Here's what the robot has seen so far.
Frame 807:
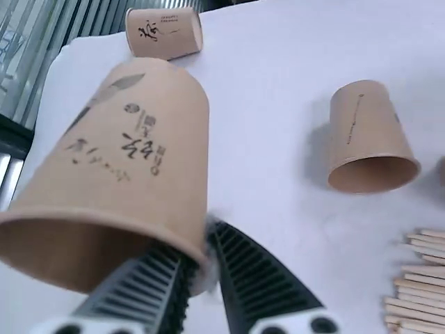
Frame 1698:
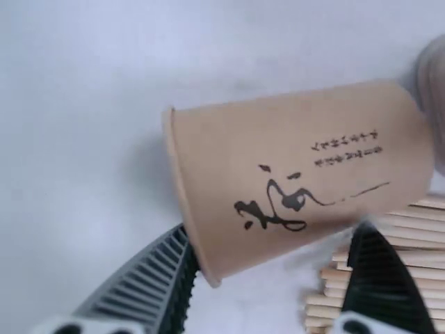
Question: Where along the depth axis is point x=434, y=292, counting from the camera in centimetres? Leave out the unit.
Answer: 15.8

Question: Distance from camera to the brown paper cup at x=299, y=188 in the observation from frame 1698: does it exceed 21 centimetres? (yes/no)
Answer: no

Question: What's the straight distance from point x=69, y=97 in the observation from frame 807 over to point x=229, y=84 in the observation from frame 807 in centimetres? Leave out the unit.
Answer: 22.1

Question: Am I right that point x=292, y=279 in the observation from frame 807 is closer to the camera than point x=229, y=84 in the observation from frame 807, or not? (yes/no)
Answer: yes

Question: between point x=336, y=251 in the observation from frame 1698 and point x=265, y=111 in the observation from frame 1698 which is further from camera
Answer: point x=336, y=251 in the observation from frame 1698

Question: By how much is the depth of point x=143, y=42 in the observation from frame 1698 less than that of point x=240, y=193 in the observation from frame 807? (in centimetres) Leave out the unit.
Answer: 18.2

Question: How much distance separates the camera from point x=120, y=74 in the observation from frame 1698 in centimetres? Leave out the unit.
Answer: 14.3

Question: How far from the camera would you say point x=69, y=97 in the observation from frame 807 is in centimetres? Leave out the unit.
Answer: 42.8

